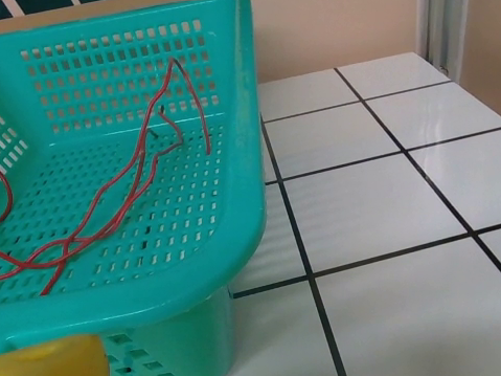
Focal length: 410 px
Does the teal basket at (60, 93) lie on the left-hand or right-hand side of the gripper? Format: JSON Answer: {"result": "left"}
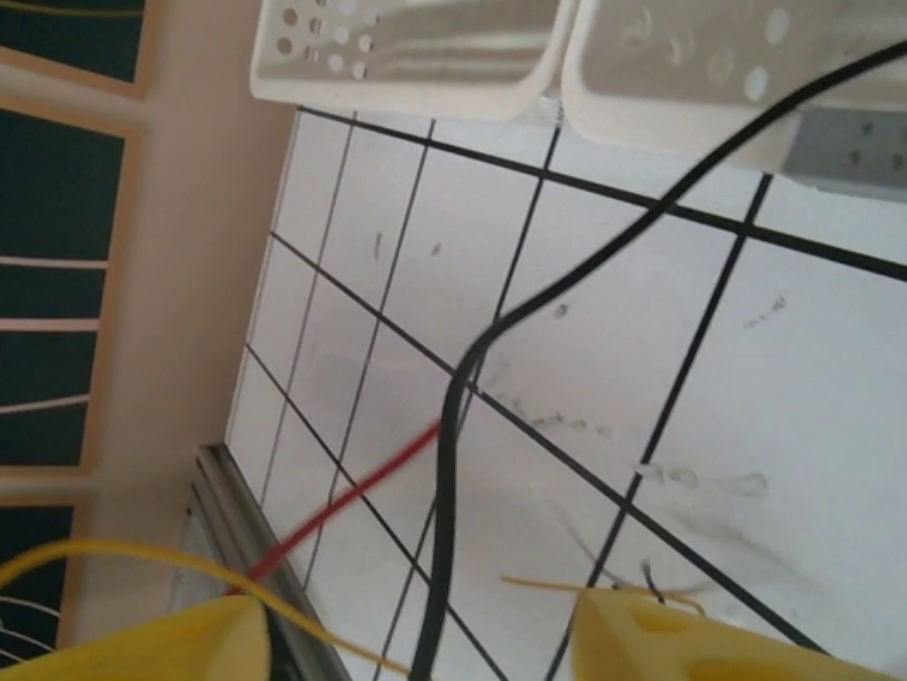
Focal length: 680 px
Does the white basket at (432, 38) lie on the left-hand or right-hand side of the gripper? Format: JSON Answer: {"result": "right"}
